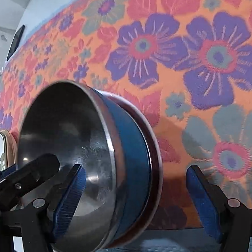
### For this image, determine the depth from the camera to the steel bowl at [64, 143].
around 160mm

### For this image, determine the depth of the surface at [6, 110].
around 413mm

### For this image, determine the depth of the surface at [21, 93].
around 370mm

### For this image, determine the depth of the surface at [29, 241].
around 50mm

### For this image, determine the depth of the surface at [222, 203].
around 71mm

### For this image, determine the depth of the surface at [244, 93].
around 136mm

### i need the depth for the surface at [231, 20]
around 148mm

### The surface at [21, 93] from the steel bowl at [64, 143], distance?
around 303mm

